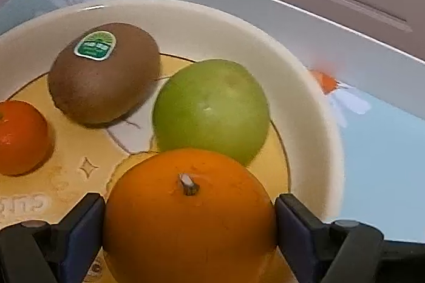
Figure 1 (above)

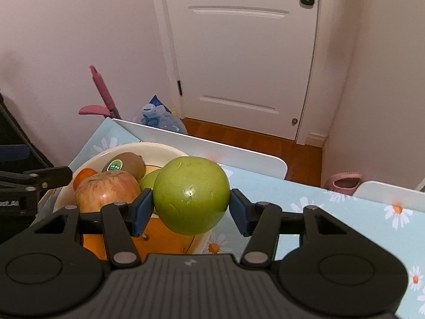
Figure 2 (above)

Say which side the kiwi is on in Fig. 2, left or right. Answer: left
